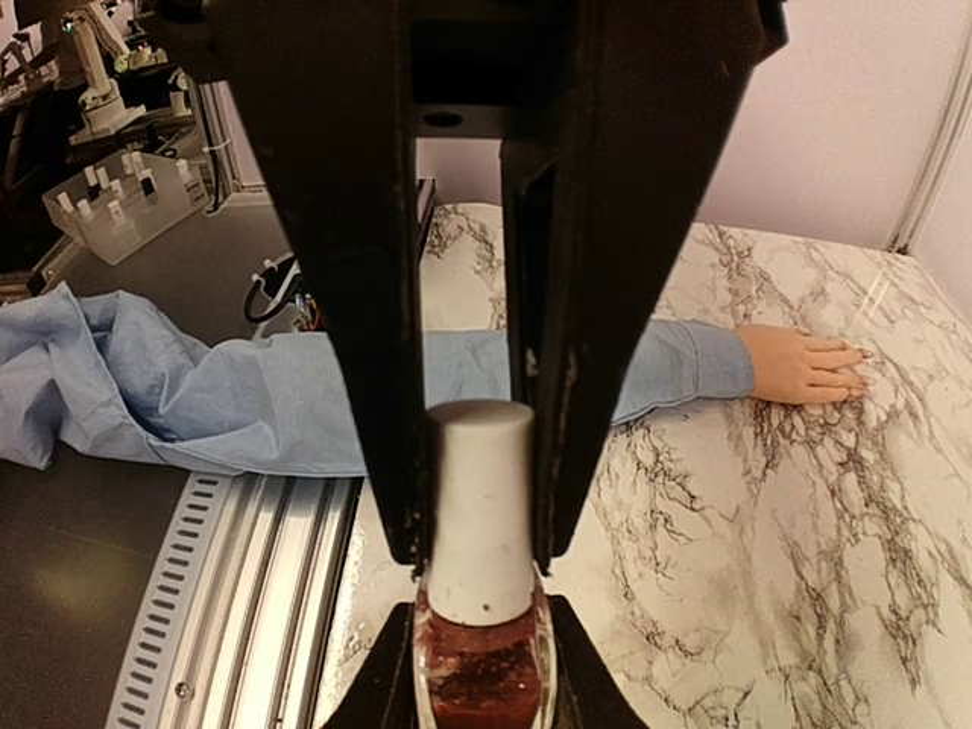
**I'm about to grab the white cap at (480, 570). How wide is it? Tell me briefly.**
0.013 m or so.

**What's the range from the camera to the bottle at (483, 656)? Tell me briefly.**
The camera is 0.066 m from the bottle at (483, 656).

**distance from camera to the white cap at (480, 570)? Tell me briefly.**
Roughly 0.066 m.

